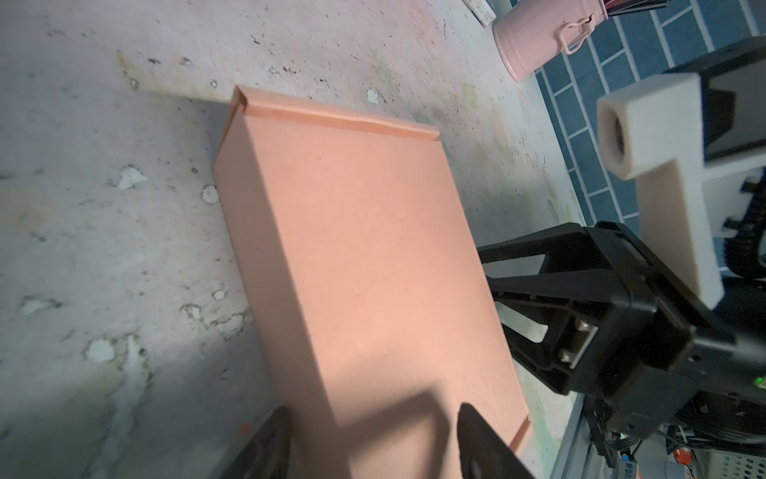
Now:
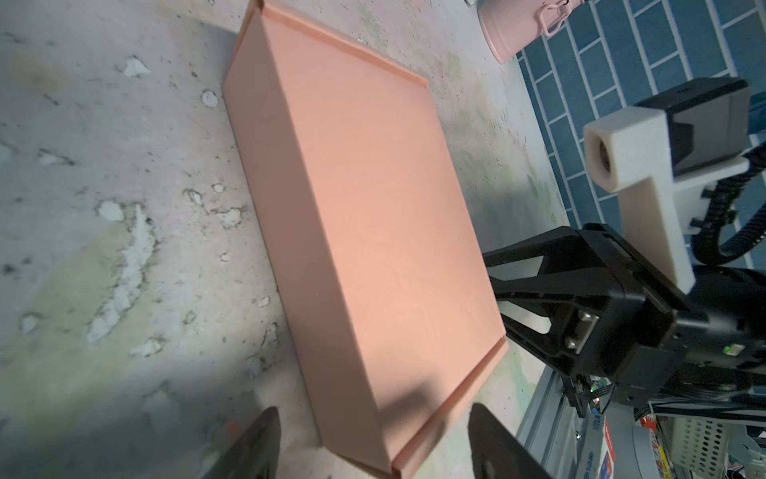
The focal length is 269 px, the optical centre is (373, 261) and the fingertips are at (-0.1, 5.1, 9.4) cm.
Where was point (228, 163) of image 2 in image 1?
[229, 263]
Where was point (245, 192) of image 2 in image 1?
[244, 294]
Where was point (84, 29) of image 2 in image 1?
[76, 147]
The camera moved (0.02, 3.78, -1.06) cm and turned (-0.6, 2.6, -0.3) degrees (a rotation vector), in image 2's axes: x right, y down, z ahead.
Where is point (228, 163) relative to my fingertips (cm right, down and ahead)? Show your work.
In image 1: (229, 263)
Lens distortion: small
With the camera's turn undone = (229, 263) rotated by (0.6, -2.6, 0.3) degrees = (213, 259)
Disparity in y = 259 - 163 = 96 px
Pixels from centre = 259 - 261 = -2 px
Depth = (focal length * move down - pixels from centre * move ahead) / disparity = (269 * 3.78 - (-2) * (-1.06)) / 96 = (1016.82 - 2.12) / 96 = 1014.7 / 96 = 10.6 cm
Right of the camera ~ -5.7 cm
Down from the camera ~ -3.6 cm
Offset = (right, down, depth) - fingertips = (-5.7, -3.6, 10.6) - (-0.1, 5.1, 9.4) = (-5.6, -8.7, 1.2) cm
Between the fingers? no
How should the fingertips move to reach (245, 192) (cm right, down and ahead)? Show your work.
In image 1: (244, 294)
Lens distortion: small
With the camera's turn undone = (244, 294) rotated by (0.6, -2.6, 0.3) degrees = (229, 291)
Disparity in y = 291 - 192 = 99 px
Pixels from centre = 291 - 261 = 30 px
Depth = (focal length * move down - pixels from centre * move ahead) / disparity = (269 * 3.78 - 30 * (-1.06)) / 99 = (1016.82 - (-31.8)) / 99 = 1048.62 / 99 = 10.6 cm
Right of the camera ~ -5.0 cm
Down from the camera ~ -2.5 cm
Offset = (right, down, depth) - fingertips = (-5.0, -2.5, 10.6) - (-0.1, 5.1, 9.4) = (-4.9, -7.6, 1.2) cm
Between the fingers? no
